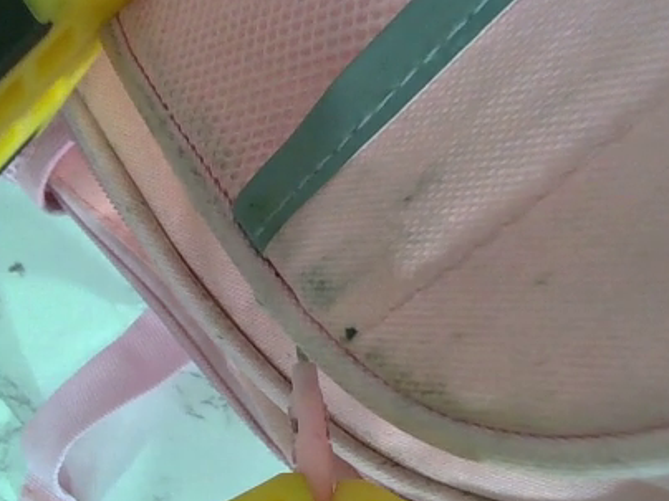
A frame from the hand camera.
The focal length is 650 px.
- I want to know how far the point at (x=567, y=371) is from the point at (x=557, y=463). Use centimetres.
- 1.3 cm
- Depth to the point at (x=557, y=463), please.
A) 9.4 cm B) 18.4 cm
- A) 9.4 cm
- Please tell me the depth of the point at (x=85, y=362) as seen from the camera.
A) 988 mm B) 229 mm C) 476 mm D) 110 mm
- B) 229 mm
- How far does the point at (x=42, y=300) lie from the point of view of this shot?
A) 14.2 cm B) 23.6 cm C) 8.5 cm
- B) 23.6 cm
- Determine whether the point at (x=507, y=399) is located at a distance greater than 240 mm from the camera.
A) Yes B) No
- B) No
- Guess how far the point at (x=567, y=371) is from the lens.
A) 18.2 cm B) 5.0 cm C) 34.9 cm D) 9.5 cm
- D) 9.5 cm
